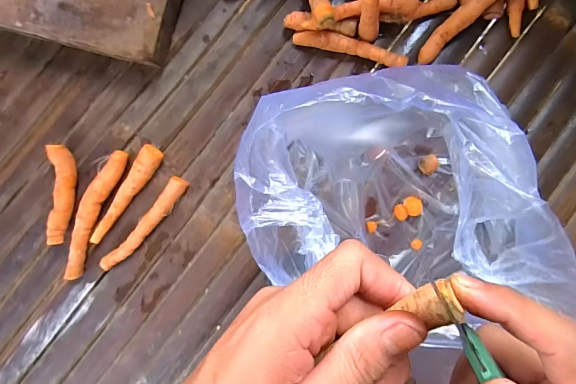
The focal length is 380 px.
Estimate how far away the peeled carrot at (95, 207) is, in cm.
35.5
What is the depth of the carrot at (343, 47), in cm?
36.8
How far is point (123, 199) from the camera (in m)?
0.34
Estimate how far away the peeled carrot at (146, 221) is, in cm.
35.5
